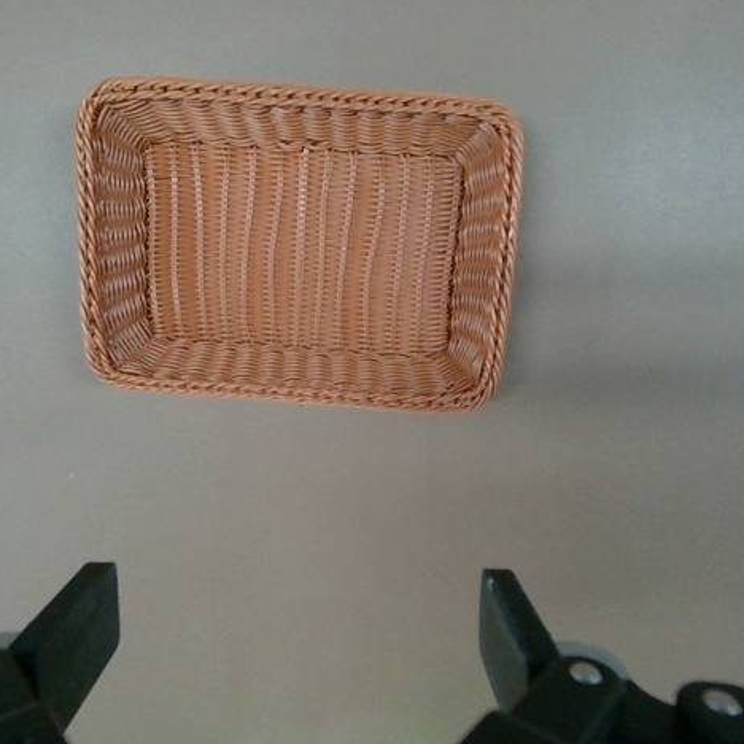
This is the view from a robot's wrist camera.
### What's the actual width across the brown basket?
10 inches

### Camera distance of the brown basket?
21 inches

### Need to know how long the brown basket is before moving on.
14 inches

